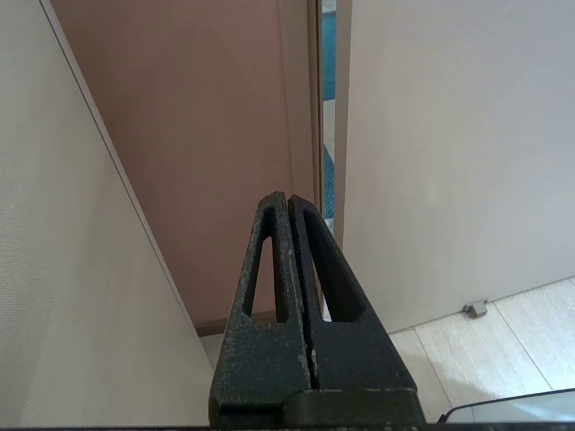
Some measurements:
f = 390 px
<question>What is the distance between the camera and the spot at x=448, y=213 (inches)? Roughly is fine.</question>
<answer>27</answer>
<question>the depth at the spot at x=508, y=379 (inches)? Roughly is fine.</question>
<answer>32</answer>
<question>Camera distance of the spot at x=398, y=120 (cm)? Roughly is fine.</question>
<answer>52</answer>
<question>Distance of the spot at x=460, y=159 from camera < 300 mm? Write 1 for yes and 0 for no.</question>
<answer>0</answer>
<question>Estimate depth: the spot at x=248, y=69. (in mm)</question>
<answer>551</answer>
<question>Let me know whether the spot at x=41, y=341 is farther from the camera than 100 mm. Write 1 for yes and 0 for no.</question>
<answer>1</answer>
